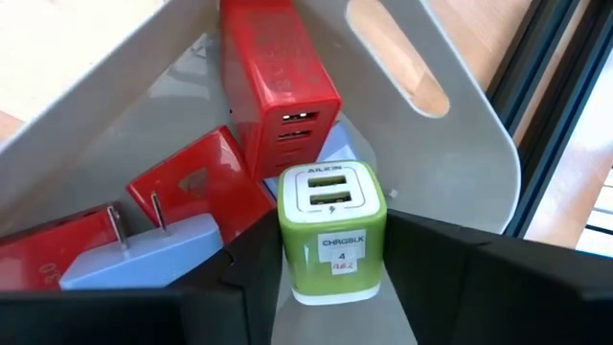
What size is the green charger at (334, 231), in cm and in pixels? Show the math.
True size ≈ 4.6 cm
Opposite edges: (326, 162), (343, 302)
Apparent size = √((343 − 326)² + (302 − 162)²) = 141 px
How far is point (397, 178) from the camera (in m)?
0.17
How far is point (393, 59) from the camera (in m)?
0.19
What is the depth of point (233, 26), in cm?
10.5
